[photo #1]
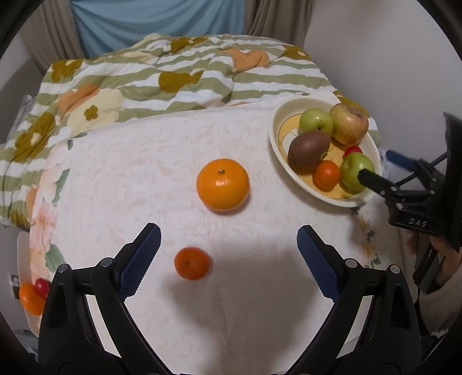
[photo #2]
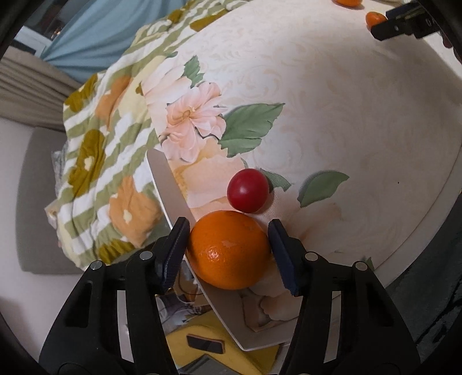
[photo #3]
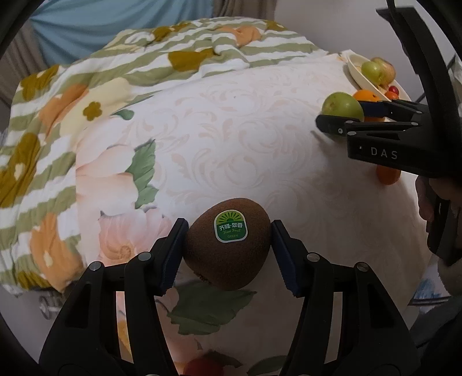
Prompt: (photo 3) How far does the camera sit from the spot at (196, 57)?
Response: 500 mm.

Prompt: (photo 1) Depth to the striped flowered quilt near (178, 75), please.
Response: 574 mm.

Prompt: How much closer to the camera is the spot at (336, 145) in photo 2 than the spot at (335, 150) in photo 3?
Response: 51 mm.

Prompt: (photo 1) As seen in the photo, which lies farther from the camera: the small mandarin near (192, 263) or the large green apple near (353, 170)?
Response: The large green apple.

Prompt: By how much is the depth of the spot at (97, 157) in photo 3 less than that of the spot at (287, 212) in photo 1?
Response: 52 mm.

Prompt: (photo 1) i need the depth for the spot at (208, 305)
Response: 156 mm.

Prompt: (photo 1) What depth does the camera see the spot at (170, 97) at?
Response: 567 mm.

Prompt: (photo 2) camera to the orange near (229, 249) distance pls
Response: 89 mm.

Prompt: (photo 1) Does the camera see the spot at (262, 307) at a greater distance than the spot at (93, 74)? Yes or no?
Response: No.

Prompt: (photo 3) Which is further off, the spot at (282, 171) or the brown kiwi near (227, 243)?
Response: The spot at (282, 171).

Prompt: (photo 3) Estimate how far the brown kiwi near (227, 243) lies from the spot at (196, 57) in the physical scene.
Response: 614 mm.

